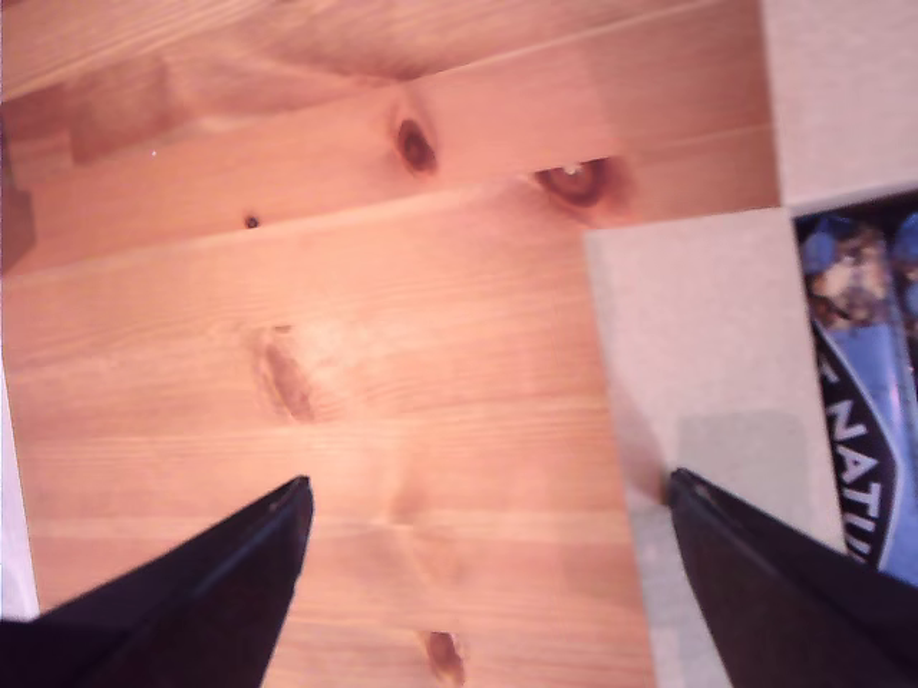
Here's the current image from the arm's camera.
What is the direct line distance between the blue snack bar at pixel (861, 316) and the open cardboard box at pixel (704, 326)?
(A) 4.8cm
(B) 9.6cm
A
